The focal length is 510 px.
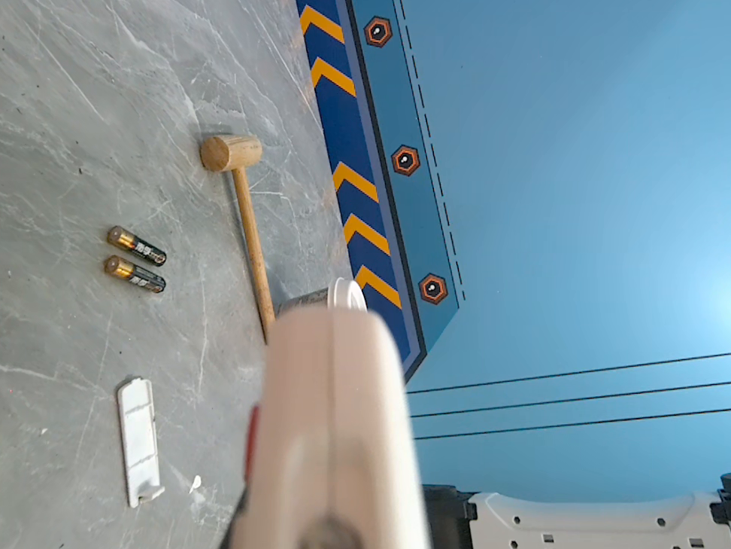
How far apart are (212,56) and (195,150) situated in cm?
10.8

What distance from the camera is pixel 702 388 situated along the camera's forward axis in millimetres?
775

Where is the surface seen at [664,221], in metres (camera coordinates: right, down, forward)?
(0.414, -0.074, 0.745)

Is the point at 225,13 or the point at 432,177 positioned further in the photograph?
the point at 432,177

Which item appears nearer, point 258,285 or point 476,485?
point 258,285

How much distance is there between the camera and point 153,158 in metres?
0.34

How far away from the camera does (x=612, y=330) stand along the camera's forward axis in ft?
2.58

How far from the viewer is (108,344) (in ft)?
0.91

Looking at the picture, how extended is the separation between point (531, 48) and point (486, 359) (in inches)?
17.60

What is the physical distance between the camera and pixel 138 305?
0.30 m

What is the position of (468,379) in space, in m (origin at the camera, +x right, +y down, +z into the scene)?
(0.159, 0.151, 0.846)

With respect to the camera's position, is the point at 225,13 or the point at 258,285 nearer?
the point at 258,285

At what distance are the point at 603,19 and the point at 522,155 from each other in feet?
0.67

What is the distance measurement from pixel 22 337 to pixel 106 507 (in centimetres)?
9.6

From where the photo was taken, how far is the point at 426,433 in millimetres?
877

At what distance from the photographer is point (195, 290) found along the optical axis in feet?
1.20

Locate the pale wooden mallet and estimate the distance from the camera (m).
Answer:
[242, 208], 0.437 m

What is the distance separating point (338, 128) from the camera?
0.81 m
